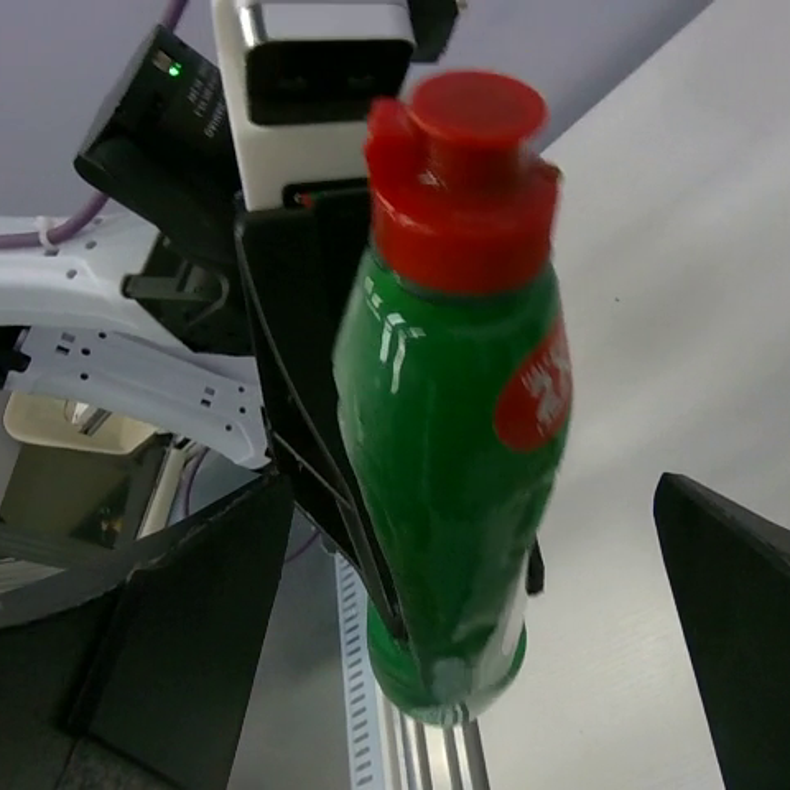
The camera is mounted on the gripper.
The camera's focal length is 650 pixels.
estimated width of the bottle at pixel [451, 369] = 4.4 centimeters
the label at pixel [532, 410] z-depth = 11.3 centimeters
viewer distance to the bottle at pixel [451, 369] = 10.7 centimeters
